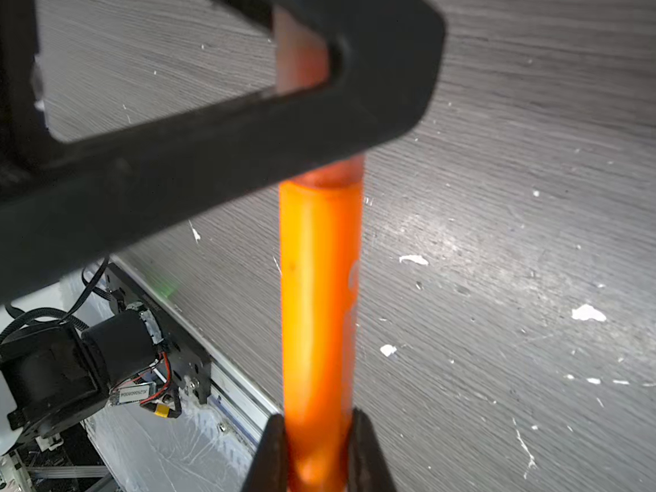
From the camera, how far is point column 466, row 270?

18.3 centimetres, roughly.

What's the z-distance of point column 424, row 216 from the camera?

Approximately 18.6 centimetres.

What depth does the camera see point column 536, row 147 at?

Maybe 14.9 centimetres.

Measure how far point column 466, row 270 and point column 153, row 48 are from each other.

Straight line: 27.2 centimetres.

